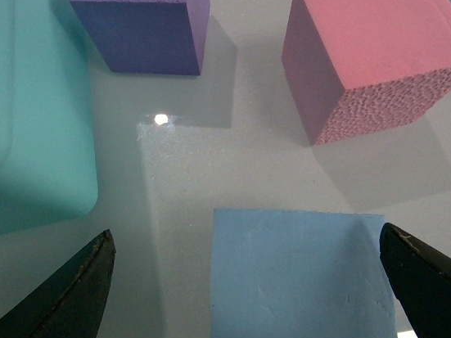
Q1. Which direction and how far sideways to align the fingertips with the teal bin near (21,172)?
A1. My estimate is 0.07 meters to the left.

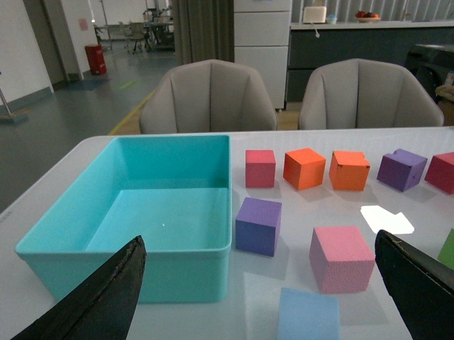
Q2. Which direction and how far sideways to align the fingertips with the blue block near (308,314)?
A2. My estimate is 0.07 meters to the right.

